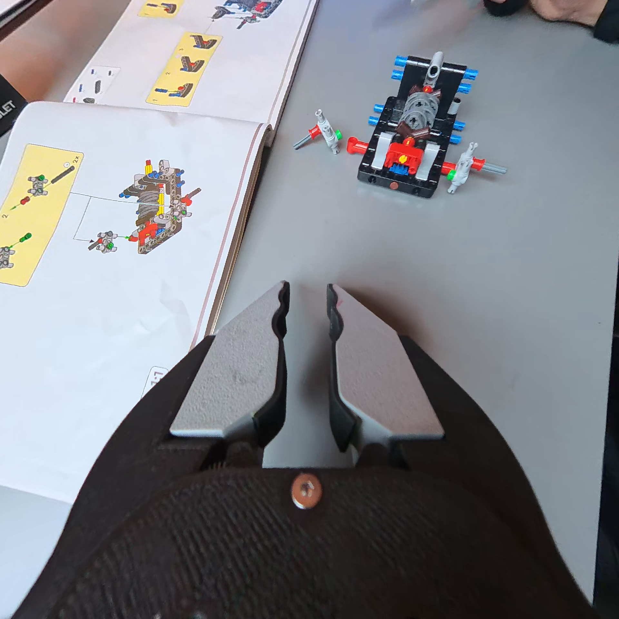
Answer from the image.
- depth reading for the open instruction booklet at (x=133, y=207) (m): 0.18
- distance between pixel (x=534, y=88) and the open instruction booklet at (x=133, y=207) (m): 0.34
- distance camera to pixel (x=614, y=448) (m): 0.16
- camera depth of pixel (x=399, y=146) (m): 0.17
